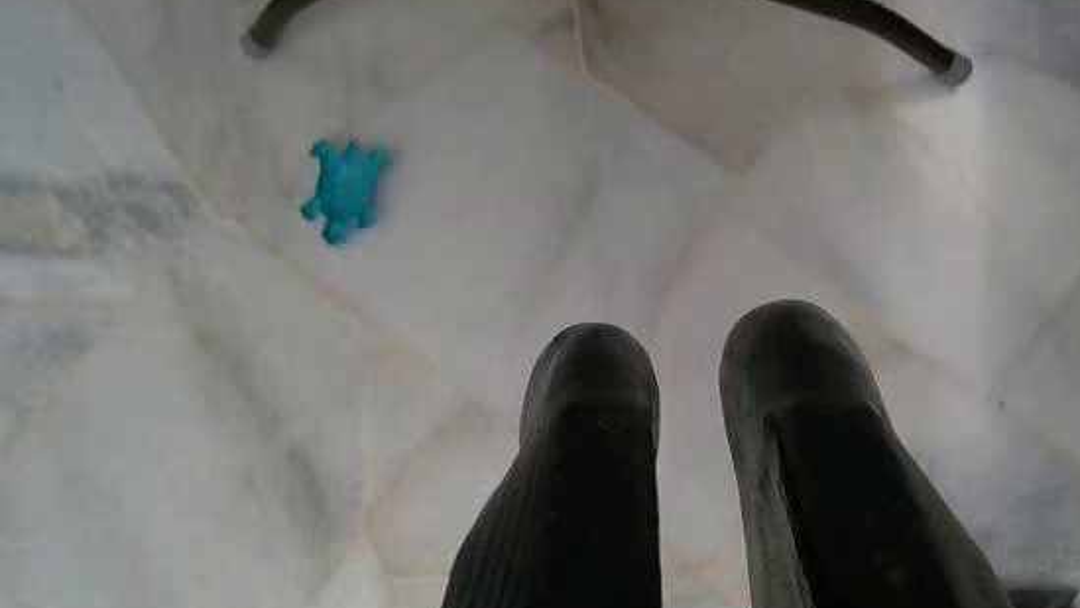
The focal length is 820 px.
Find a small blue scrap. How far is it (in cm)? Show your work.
Pixel: (343, 199)
Opposite edges: (329, 242), (354, 143)
Size in the image = √((354 - 329)² + (242 - 143)²) = 102 px
True size ≈ 9.3 cm
Distance = focal length · true size / size in the image = 820 · 9.3 / 102 = 74.8 cm
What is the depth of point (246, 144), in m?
0.747
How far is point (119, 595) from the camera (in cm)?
70.0
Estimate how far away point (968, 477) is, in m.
0.659
